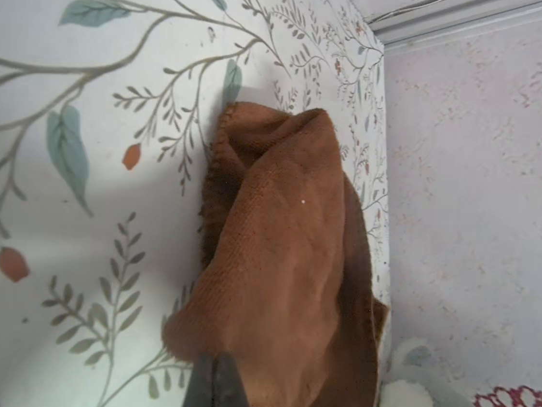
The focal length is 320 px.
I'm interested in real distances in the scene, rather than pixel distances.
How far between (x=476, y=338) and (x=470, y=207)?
165 mm

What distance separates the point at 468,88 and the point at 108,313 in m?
0.525

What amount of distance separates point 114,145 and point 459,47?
0.518 m

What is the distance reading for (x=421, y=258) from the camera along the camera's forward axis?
51.9 centimetres

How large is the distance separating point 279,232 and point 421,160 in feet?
1.426

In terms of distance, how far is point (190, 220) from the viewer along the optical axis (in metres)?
0.147

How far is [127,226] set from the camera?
0.117 meters

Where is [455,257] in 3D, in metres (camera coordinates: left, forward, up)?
(-0.250, 0.499, -0.068)

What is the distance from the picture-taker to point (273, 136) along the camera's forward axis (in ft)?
0.572

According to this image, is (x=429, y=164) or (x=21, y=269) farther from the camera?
(x=429, y=164)

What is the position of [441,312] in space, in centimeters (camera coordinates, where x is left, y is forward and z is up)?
(-23.6, 51.1, -14.3)

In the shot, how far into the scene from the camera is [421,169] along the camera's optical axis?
0.514 meters

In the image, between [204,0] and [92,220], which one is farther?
[204,0]

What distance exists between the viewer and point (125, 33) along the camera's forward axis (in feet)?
0.385

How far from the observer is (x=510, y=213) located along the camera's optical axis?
0.468 metres

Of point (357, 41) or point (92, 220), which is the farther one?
point (357, 41)

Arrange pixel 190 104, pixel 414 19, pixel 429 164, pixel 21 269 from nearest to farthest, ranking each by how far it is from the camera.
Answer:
pixel 21 269 < pixel 190 104 < pixel 414 19 < pixel 429 164

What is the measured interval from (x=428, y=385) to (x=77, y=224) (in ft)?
1.540

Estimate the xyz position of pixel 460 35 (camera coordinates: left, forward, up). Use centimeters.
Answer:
(-25.3, 47.6, 21.5)

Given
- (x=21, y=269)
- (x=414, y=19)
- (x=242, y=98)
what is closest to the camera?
(x=21, y=269)

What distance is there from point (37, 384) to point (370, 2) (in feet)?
1.528

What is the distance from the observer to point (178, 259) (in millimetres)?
140

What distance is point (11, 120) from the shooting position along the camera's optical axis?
83 millimetres
